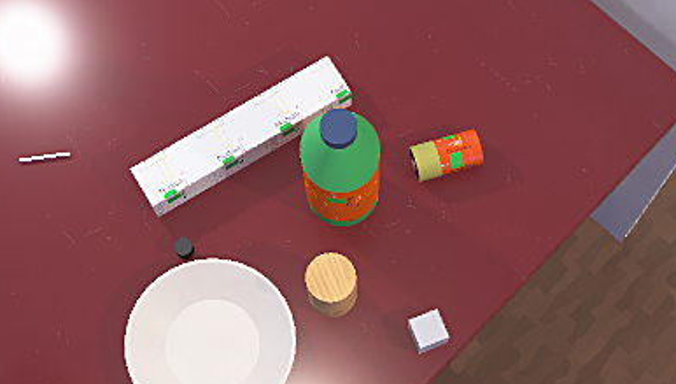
What's the distance from my viewpoint to the battery at (x=445, y=155) (metres)? Reply in plain English.
Depth: 1.2 m.

What's the distance from my viewpoint to the cylinder at (x=331, y=284) (metres)? Reply in plain English.
Depth: 1.2 m.

What's the distance from my viewpoint to pixel (x=351, y=286) (metres)? Reply in plain English.
Depth: 1.2 m.

What's the distance from my viewpoint to pixel (x=177, y=383) (metres)? Reply in plain English.
Depth: 1.2 m.

